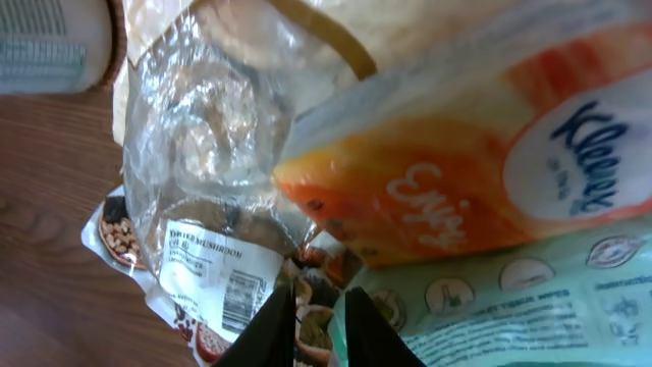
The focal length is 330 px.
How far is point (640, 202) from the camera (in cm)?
6.6
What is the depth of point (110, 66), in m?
0.164
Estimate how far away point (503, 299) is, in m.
0.083
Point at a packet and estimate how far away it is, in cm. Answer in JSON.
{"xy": [476, 153], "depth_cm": 6.1}
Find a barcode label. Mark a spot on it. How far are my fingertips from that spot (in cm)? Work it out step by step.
Where the fingertips would meet: pixel (322, 303), depth ~ 9.5 cm
Barcode label: pixel (246, 286), depth ~ 12.0 cm
Ahead = object depth - fingertip depth = 12.0 - 9.5 = 2.5 cm
Right of the fingertips ~ -2.8 cm
Down from the fingertips ~ 0.3 cm
Distance = sqrt(ahead**2 + right**2 + down**2) = sqrt(2.5**2 + (-2.8)**2 + 0.3**2) = 3.8 cm
